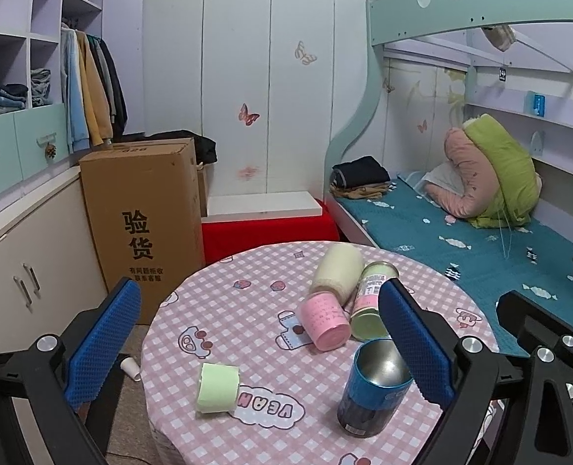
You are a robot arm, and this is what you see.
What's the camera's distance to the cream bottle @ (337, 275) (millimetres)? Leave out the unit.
474
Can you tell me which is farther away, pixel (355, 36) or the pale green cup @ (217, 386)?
pixel (355, 36)
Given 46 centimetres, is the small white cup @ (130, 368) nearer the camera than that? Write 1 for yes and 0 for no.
0
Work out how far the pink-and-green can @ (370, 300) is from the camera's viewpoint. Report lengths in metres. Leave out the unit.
0.415
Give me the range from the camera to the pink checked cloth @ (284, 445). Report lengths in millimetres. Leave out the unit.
276
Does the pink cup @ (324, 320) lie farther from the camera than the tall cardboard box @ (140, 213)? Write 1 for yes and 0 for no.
0
